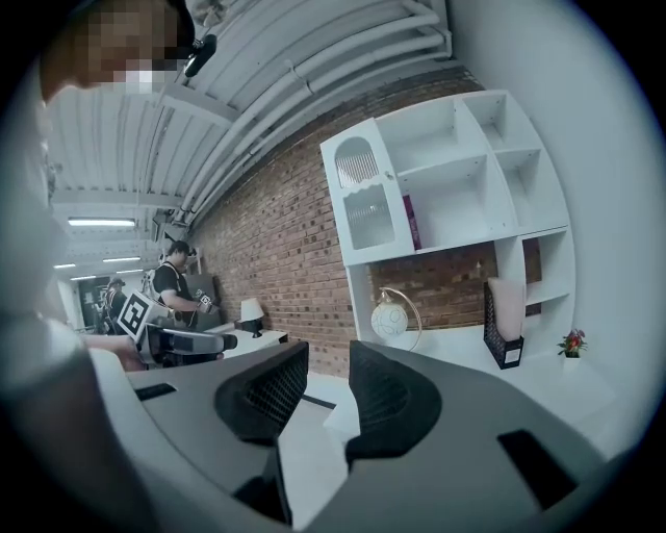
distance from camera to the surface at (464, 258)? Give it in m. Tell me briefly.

Approximately 0.69 m.

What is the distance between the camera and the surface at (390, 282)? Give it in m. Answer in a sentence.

Its depth is about 0.91 m.

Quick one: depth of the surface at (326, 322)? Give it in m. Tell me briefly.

Looks like 1.17 m.

